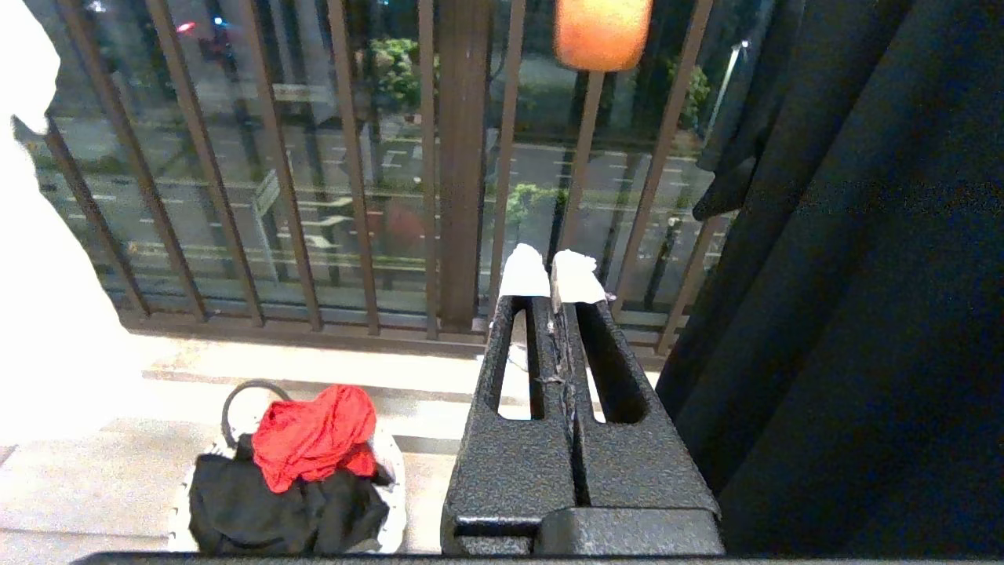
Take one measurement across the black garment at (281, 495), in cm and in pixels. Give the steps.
True span ≈ 30.8 cm
Opposite edges: (190, 495), (378, 495)
Span in the image = 378 - 190 = 188 px
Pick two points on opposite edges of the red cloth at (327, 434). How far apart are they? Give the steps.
True span ≈ 20.3 cm
Opposite edges: (254, 448), (374, 426)
Span in the image = √((374 - 254)² + (448 - 426)²) = 122 px
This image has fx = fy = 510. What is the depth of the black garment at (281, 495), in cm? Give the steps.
Distance = focal length · true span / span in the image = 510 · 30.8 / 188 = 83.6 cm
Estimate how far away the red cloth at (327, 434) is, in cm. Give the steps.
Distance = focal length · true span / span in the image = 510 · 20.3 / 122 = 84.9 cm
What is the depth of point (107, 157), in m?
0.934
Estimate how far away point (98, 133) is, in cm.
90.3
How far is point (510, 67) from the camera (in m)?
0.775
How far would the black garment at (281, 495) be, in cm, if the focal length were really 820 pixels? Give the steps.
Distance = focal length · true span / span in the image = 820 · 30.8 / 188 = 134.3 cm
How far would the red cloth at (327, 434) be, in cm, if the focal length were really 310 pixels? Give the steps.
Distance = focal length · true span / span in the image = 310 · 20.3 / 122 = 51.6 cm
